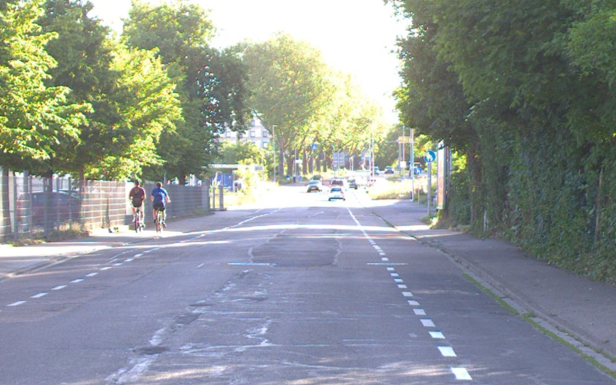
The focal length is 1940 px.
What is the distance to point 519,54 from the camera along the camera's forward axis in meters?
28.3

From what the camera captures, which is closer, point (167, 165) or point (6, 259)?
point (6, 259)

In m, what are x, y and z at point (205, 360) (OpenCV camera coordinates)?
(-0.86, 1.40, 16.35)

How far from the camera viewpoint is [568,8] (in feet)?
91.8

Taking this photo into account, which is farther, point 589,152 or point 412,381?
point 589,152

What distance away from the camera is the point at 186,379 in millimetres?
14777

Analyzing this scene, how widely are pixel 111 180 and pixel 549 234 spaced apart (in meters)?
26.1

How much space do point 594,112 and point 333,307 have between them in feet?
29.5

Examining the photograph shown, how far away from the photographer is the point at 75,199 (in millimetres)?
56093

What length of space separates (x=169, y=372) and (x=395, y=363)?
1955 millimetres

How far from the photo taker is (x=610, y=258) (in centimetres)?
3189

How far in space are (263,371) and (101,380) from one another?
4.59 feet

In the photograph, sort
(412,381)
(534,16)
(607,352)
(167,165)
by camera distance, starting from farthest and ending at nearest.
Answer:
1. (167,165)
2. (534,16)
3. (607,352)
4. (412,381)

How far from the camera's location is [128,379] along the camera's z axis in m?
14.8

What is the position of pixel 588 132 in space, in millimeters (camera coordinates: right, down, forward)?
(5285, -1120, 36481)

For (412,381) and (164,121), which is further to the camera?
(164,121)

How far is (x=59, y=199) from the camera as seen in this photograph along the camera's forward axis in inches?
2088

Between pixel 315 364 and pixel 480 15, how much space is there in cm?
1330

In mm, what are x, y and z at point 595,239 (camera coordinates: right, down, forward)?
(5077, 819, 34108)

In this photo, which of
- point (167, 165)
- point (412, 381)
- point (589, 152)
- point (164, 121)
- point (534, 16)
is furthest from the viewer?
point (167, 165)

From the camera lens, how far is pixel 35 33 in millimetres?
43505

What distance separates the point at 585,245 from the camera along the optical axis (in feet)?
116

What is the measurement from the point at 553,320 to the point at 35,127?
21.3 meters
